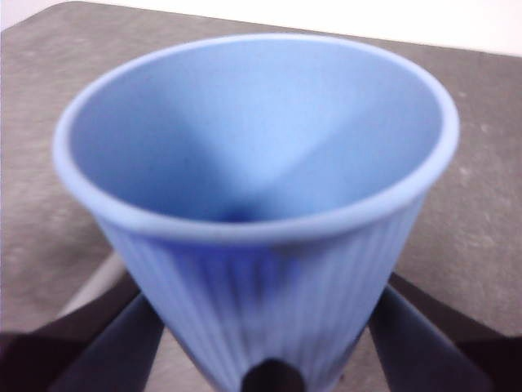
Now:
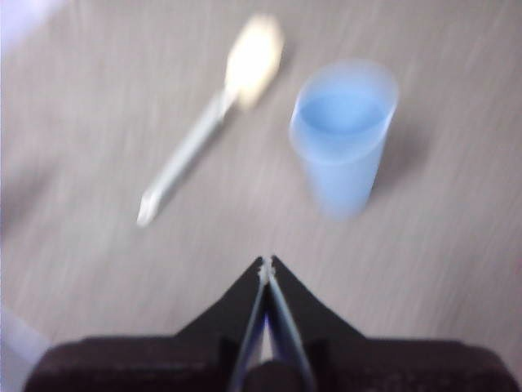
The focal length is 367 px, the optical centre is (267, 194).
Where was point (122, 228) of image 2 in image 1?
out of view
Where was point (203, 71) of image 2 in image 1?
hidden
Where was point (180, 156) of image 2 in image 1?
[106, 269]
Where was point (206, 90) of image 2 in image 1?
hidden
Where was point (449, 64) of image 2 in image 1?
hidden
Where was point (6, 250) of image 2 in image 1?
out of view
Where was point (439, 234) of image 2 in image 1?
out of view
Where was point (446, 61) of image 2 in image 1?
hidden
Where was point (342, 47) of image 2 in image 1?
hidden
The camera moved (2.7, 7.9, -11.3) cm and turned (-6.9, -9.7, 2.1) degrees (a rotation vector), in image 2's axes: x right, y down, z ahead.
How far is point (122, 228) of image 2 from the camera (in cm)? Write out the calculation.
Same point in image 1: out of view, so can't triangulate
Depth by eye ≈ 43.5 cm
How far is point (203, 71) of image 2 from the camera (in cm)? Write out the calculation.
Same point in image 1: hidden, so can't triangulate
Depth by eye ≈ 57.9 cm
